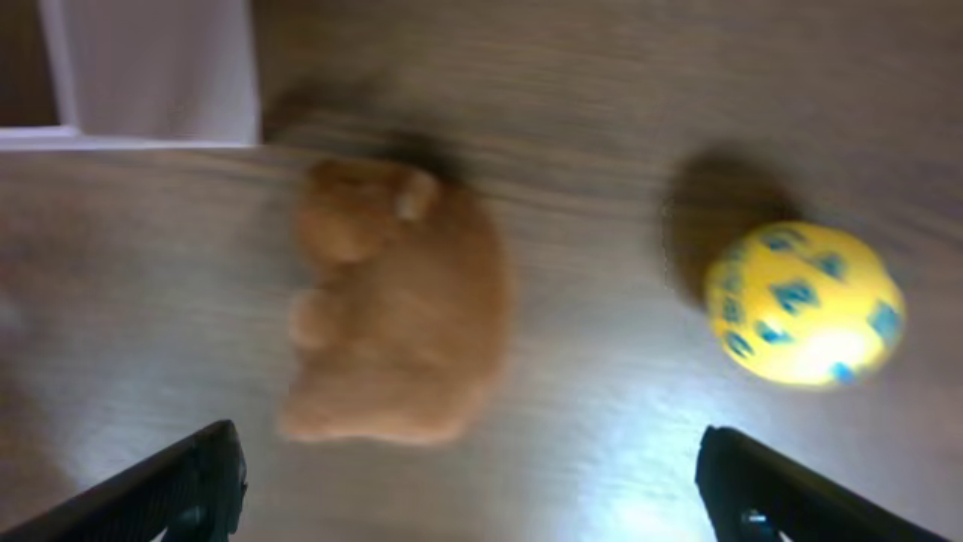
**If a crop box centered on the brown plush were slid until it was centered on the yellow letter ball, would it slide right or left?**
Right

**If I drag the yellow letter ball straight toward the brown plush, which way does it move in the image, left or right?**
Left

